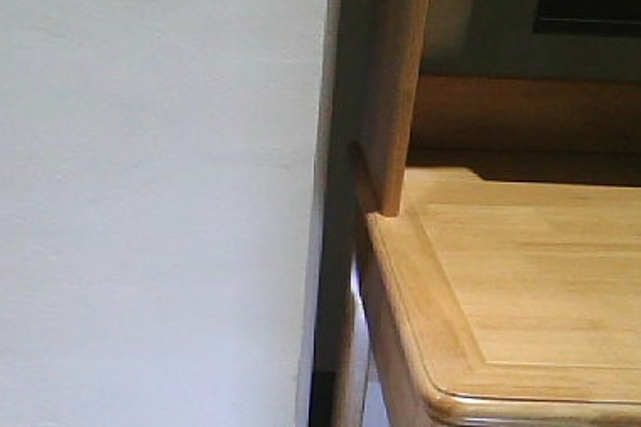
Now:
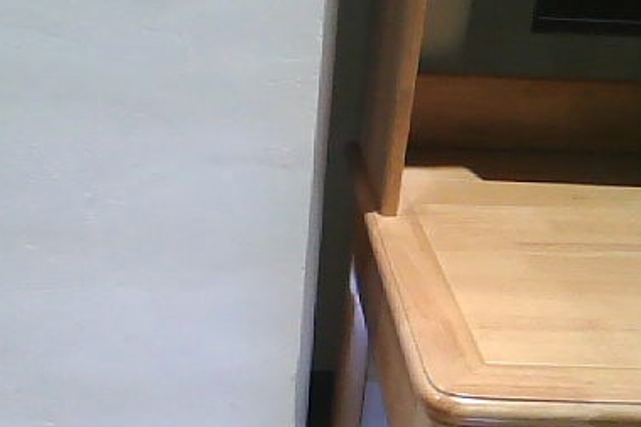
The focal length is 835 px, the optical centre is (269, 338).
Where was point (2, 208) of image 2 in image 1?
[4, 208]
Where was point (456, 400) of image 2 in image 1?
[457, 400]
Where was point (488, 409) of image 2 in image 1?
[489, 409]
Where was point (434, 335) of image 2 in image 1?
[435, 335]
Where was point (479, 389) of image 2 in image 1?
[481, 388]
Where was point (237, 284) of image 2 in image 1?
[238, 284]
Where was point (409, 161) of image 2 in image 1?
[410, 161]
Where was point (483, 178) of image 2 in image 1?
[484, 178]
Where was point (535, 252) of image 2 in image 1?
[536, 252]
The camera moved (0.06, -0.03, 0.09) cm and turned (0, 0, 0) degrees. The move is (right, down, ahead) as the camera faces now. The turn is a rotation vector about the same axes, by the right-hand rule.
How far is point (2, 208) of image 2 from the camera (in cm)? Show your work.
In image 1: (4, 208)
Lens distortion: small
Corrected for the turn = (4, 208) rotated by (0, 0, 0) degrees = (4, 208)
Shift in x = 4 - 2 = 2 px, too small to triangulate
Depth by eye ≈ 74.7 cm
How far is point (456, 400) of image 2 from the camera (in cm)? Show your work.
In image 1: (457, 400)
Lens distortion: small
Corrected for the turn = (457, 400) rotated by (0, 0, 0) degrees = (457, 400)
Shift in x = 457 - 456 = 1 px, too small to triangulate
Depth by eye ≈ 51.1 cm
